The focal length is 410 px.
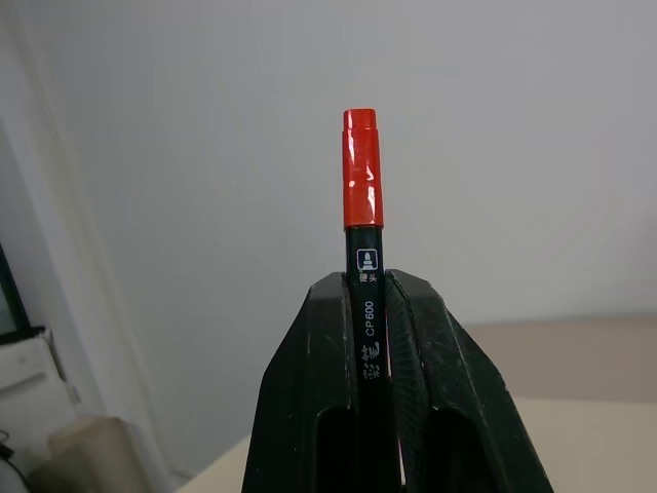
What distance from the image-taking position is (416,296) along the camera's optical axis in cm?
7.9

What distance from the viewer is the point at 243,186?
0.822m

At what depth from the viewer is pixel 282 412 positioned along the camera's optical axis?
0.199 ft

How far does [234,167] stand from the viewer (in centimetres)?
82.3

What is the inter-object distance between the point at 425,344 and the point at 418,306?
1.0 cm

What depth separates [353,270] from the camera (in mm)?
98

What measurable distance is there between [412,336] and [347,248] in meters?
0.036

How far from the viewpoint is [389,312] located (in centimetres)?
8.8

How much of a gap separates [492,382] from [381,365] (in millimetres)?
31

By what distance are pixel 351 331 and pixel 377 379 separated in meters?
0.023

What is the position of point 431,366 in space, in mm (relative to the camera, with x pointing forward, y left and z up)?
(63, -16, -18)

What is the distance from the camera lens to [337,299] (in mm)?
81

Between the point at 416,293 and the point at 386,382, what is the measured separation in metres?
0.023

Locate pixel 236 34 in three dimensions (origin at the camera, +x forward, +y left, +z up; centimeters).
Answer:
(75.9, 17.4, 40.8)

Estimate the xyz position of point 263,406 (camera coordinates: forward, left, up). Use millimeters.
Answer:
(63, 10, -25)

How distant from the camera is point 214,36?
2.586 feet

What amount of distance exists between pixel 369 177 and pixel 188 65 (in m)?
0.876

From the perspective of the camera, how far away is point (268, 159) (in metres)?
0.773
